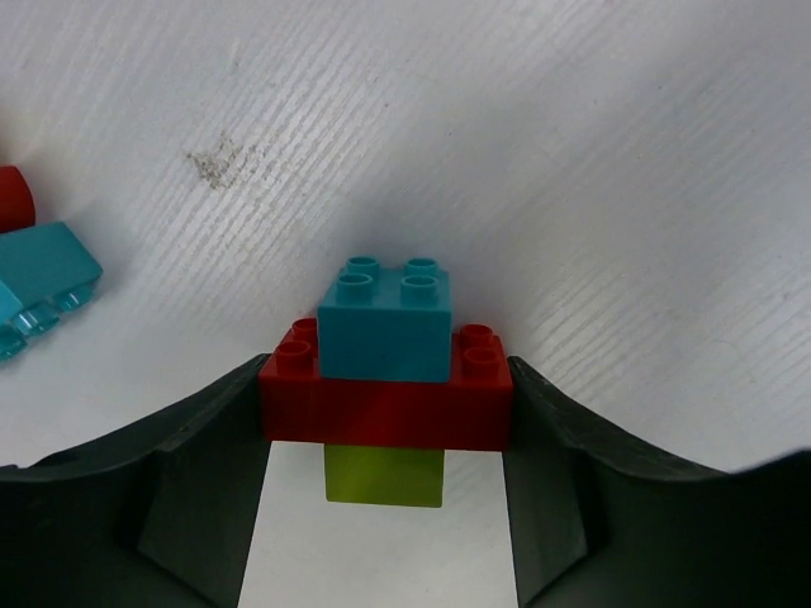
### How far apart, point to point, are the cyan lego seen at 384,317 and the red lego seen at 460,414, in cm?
3.1 centimetres

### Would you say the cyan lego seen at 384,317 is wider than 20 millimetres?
yes

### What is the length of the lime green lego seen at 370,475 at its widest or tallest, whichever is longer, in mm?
32 millimetres

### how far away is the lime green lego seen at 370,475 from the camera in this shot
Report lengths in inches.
5.2 inches

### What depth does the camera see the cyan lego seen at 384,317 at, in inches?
4.5 inches

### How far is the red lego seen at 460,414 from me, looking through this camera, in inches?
4.7 inches

